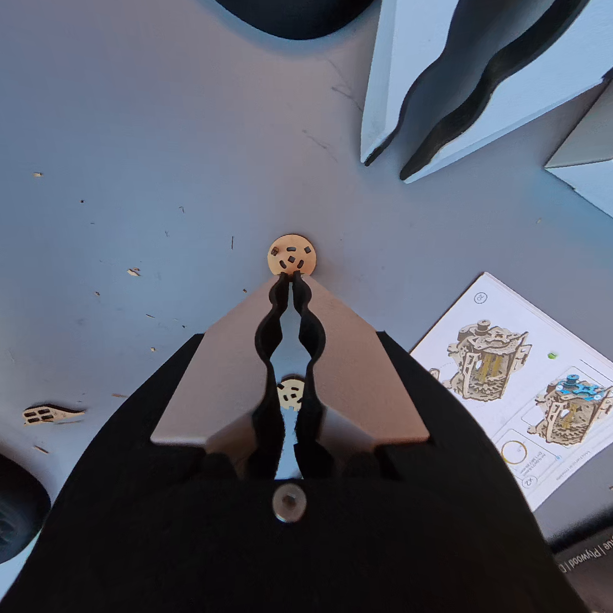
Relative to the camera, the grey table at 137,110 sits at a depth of 13.1 centimeters.
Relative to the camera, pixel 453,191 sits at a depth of 14.2 centimeters.
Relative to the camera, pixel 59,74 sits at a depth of 12.6 centimeters.
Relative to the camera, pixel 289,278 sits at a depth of 15.3 centimeters.
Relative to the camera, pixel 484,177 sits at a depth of 13.9 centimeters.
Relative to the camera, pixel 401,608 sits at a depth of 4.0 centimeters.
